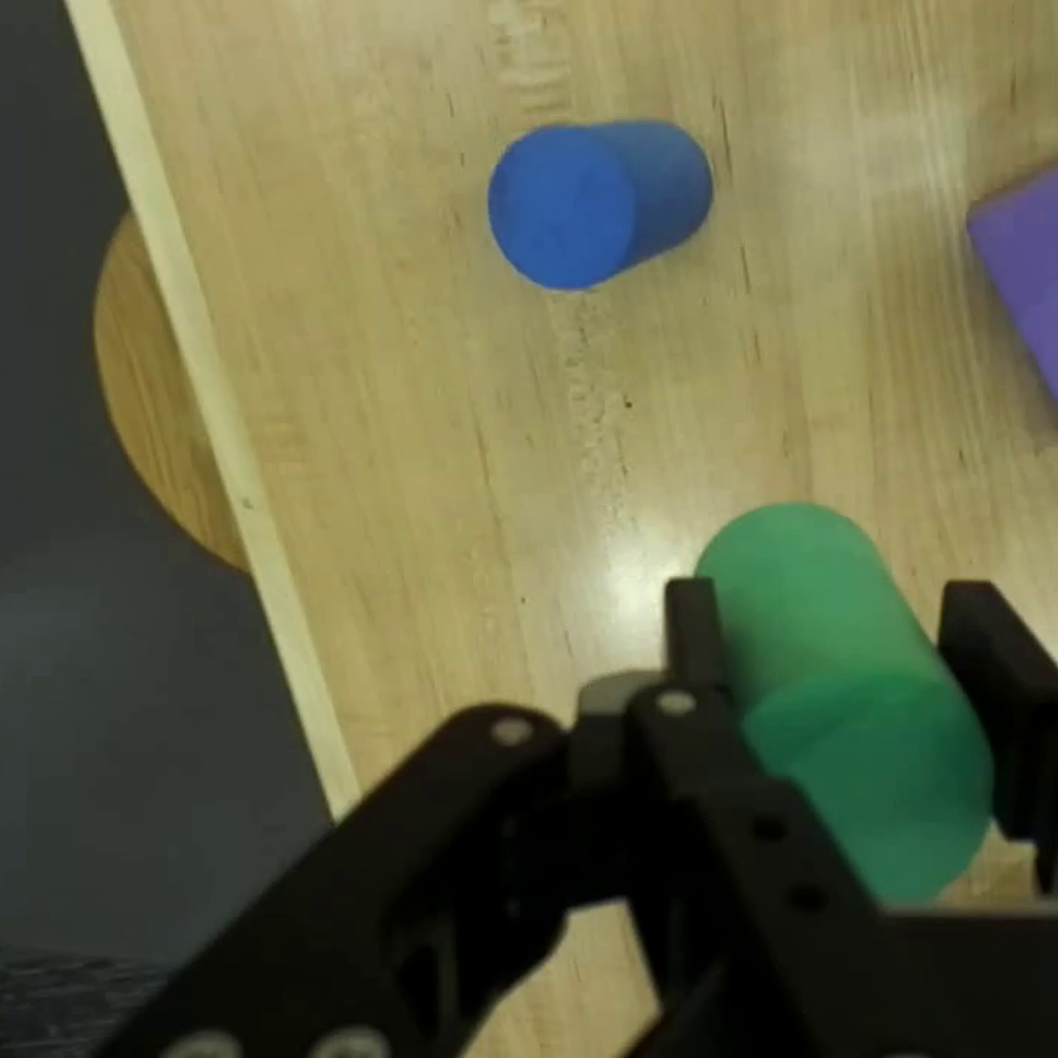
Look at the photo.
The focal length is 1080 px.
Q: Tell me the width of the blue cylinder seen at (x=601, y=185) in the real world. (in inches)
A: 1.4 inches.
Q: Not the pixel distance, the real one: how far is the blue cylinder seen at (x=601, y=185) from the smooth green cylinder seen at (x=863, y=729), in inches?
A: 6.5 inches.
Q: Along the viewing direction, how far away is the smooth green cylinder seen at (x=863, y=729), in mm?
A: 138 millimeters.
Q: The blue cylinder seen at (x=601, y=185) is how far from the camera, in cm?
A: 25.8 centimeters.
